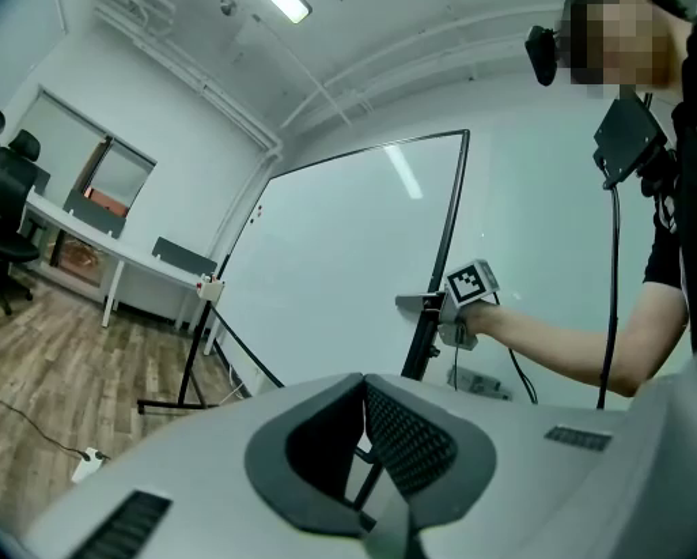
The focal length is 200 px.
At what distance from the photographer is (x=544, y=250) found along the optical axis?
0.560 meters

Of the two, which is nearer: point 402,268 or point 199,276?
point 402,268

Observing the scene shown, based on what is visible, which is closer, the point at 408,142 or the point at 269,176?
the point at 408,142

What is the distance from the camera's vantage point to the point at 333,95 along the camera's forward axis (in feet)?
6.354

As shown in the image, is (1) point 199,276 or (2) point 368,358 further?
(1) point 199,276

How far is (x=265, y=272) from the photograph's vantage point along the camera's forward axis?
0.801 m

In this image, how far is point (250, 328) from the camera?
73.7 cm

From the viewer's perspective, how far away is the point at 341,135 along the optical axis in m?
2.188

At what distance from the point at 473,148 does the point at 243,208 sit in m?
2.619

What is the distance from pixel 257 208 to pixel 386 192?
2.734 ft

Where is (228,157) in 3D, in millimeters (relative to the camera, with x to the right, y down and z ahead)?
(-1577, -1569, 2230)

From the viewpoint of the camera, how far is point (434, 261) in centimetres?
42.1

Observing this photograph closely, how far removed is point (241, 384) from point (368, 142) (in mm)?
2564

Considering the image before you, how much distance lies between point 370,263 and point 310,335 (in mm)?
257

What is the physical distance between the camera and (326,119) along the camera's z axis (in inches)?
88.99

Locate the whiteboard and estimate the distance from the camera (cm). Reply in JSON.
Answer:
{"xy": [338, 265], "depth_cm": 58.1}

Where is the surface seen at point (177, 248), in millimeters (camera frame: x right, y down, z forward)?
(-1964, -335, 1976)

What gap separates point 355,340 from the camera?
0.472 m
